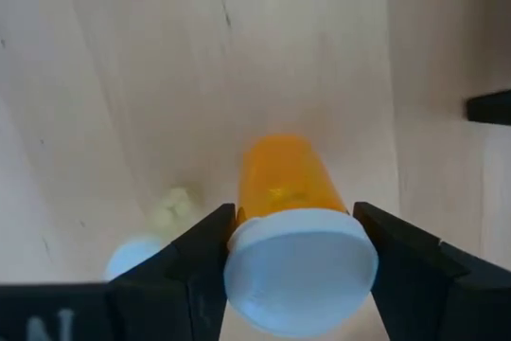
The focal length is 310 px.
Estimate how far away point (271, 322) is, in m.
0.089
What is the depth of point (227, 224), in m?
0.089
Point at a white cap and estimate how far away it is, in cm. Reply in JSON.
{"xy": [300, 271], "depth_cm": 8.2}
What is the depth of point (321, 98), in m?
0.149
